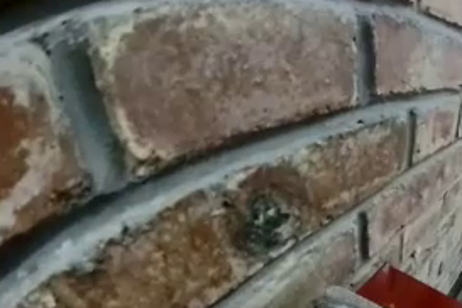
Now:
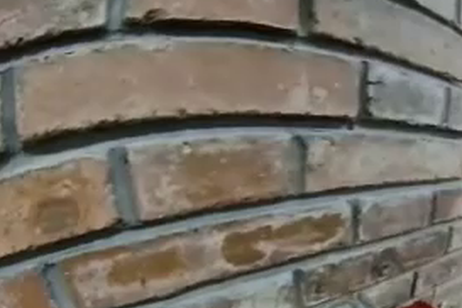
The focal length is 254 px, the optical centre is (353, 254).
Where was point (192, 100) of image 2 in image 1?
out of view
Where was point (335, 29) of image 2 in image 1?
out of view
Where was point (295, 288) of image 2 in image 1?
out of view
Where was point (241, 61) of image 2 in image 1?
out of view
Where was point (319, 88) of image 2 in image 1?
out of view
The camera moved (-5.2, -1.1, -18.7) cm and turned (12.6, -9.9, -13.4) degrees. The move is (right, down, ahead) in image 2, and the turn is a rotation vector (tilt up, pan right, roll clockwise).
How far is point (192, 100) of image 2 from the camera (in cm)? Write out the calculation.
In image 1: out of view, so can't triangulate
Depth ≈ 12.6 cm
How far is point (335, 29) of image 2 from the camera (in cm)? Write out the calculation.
In image 1: out of view, so can't triangulate
Depth ≈ 15.4 cm
